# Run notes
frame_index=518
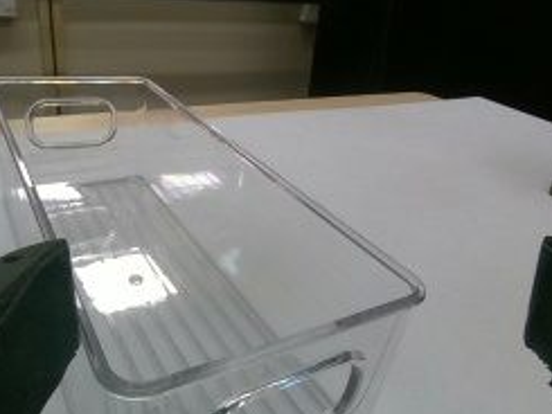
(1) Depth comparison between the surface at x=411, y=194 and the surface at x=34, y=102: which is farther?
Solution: That would be the surface at x=411, y=194.
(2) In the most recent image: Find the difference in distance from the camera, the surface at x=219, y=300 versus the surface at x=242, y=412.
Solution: My estimate is 6.1 cm.
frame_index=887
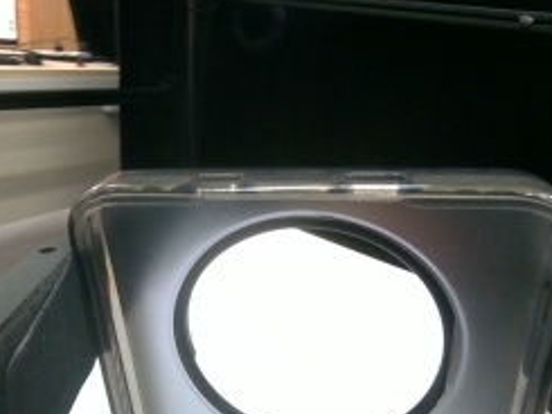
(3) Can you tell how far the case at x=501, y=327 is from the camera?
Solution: I'd say 7.9 cm.
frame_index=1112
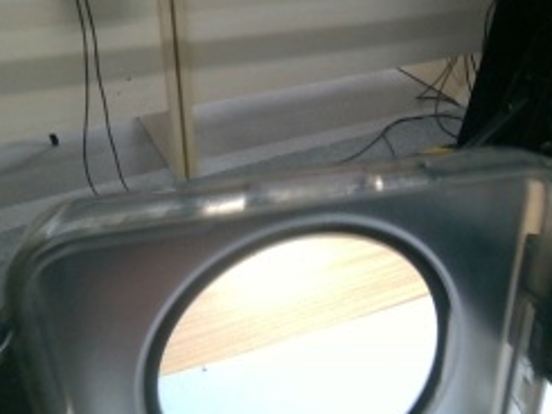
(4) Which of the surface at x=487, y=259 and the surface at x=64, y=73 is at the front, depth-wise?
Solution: The surface at x=487, y=259, by the look of it.
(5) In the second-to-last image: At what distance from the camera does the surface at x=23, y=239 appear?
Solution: It's 198.4 cm away.
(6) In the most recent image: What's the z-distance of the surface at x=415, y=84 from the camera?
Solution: About 217.8 cm.
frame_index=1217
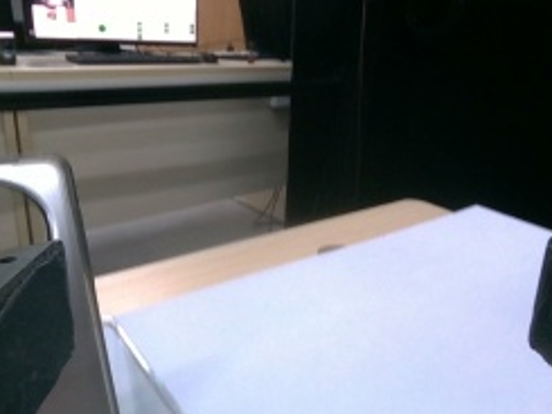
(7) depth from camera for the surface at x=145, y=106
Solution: It's about 159.2 cm away.
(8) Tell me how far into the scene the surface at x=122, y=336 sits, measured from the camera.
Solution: Its depth is about 23.5 cm.
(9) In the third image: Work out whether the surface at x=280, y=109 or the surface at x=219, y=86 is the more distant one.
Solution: It would be the surface at x=280, y=109.
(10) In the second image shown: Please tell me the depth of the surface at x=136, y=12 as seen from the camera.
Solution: 135.3 cm.
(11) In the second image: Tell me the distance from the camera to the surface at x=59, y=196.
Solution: It's about 179.5 cm away.
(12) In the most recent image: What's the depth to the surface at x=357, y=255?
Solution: I'd say 51.5 cm.
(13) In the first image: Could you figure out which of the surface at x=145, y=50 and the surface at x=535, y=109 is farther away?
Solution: The surface at x=145, y=50 is further away.
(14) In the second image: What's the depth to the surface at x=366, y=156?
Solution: 141.7 cm from the camera.
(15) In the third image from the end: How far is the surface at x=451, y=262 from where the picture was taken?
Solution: Depth: 7.7 cm.
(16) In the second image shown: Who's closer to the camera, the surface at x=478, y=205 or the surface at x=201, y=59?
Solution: Closer: the surface at x=478, y=205
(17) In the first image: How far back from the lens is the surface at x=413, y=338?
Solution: The surface at x=413, y=338 sits about 24.0 cm away.
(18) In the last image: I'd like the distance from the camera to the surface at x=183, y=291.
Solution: It's 45.3 cm away.
